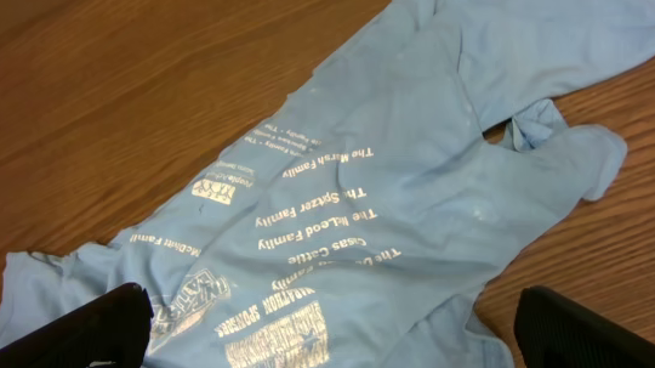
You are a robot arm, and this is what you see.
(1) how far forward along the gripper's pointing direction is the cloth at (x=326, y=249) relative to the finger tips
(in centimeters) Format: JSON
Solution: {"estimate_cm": 19.8}
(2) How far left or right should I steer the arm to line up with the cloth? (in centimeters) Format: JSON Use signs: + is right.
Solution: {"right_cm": -0.6}
